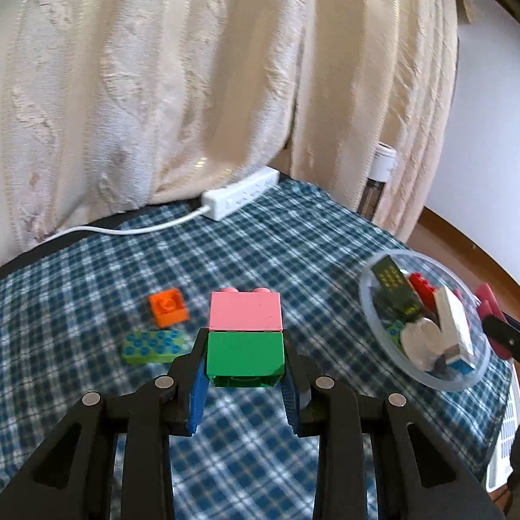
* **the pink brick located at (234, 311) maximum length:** 3.1 centimeters.
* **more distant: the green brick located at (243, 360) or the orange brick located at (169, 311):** The orange brick.
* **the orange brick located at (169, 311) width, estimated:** 3.5 centimeters.
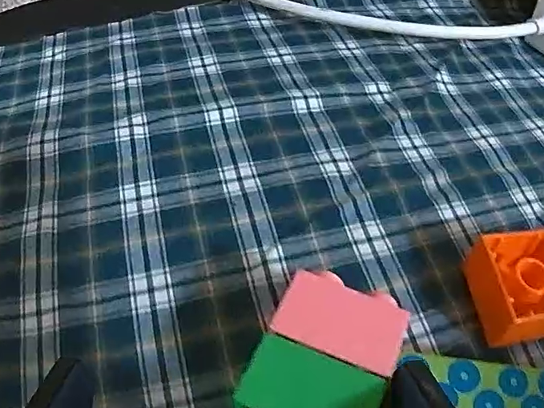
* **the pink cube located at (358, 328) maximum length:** 3.1 centimeters.
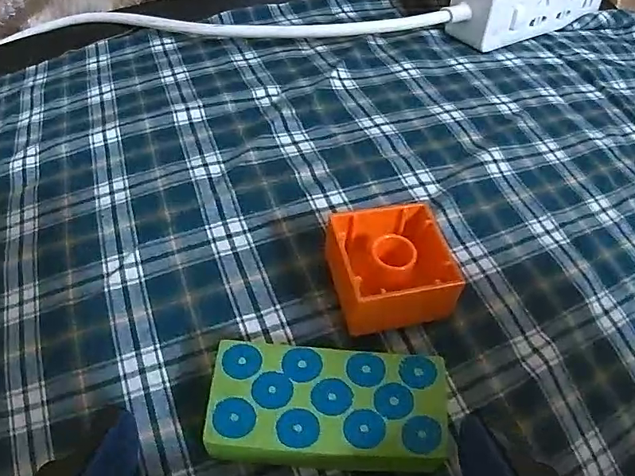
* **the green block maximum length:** 5.9 centimeters.
